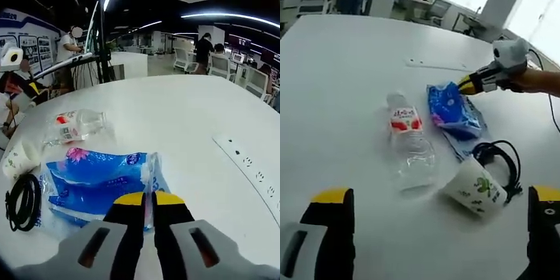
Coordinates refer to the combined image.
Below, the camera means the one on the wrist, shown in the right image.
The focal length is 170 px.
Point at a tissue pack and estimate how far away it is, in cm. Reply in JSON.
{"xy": [454, 111], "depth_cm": 35.3}
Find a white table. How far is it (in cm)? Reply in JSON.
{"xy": [324, 93], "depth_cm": 28.9}
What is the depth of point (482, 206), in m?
0.200
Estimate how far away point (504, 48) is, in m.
0.337
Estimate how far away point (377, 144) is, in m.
0.260
